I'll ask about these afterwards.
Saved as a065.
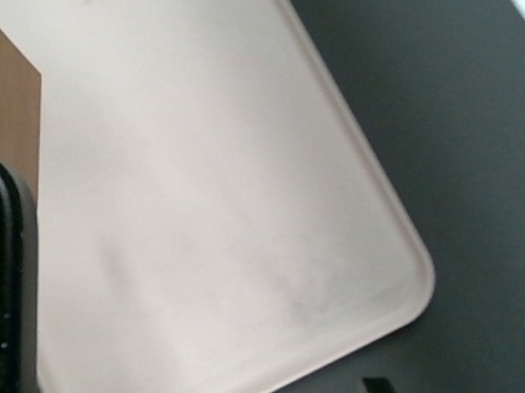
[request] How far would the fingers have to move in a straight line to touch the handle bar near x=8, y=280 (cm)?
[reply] 5.7
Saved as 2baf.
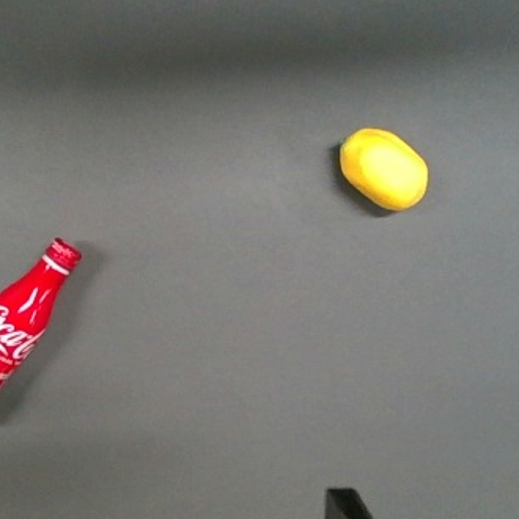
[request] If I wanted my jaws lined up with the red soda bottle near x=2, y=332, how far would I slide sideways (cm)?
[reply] left by 14.2
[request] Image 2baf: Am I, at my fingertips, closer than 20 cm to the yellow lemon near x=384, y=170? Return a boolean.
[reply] False
